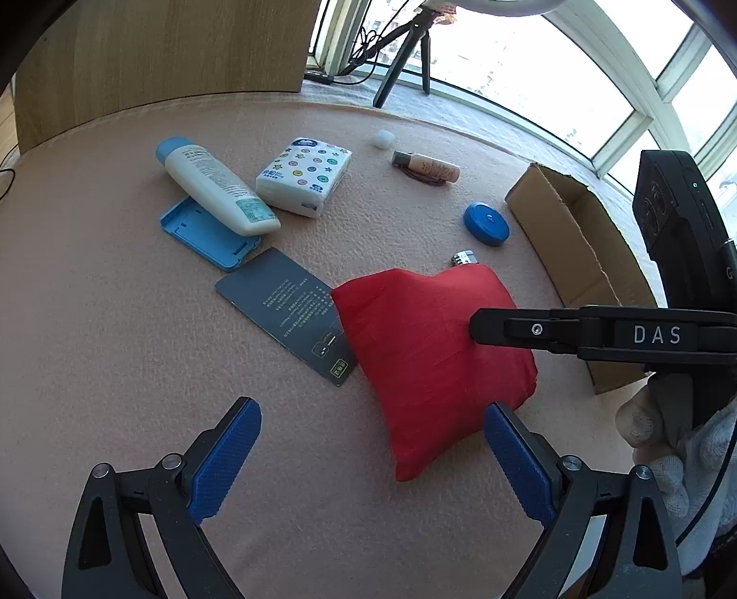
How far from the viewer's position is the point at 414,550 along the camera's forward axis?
11.8 cm

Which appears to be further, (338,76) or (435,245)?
(338,76)

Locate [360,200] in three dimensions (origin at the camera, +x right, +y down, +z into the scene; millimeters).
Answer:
(-7, -85, 238)

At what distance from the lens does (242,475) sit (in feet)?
0.391

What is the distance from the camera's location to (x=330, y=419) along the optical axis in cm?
14.8

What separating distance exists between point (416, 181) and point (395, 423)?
234 millimetres

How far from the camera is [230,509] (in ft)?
0.353

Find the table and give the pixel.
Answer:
(112, 326)

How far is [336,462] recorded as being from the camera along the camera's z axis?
13.7cm

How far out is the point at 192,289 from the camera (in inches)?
6.30

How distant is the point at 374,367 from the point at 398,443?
1.64 inches

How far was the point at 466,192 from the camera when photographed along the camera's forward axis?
297 millimetres

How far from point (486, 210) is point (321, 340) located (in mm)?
210

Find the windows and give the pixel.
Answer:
[536, 67]

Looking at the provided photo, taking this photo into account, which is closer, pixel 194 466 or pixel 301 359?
pixel 194 466

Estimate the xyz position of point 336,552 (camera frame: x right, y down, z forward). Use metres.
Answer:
(-0.018, 0.133, 0.110)

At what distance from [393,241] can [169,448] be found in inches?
8.24

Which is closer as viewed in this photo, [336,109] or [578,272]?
[578,272]

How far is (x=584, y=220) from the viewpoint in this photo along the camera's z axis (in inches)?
13.38
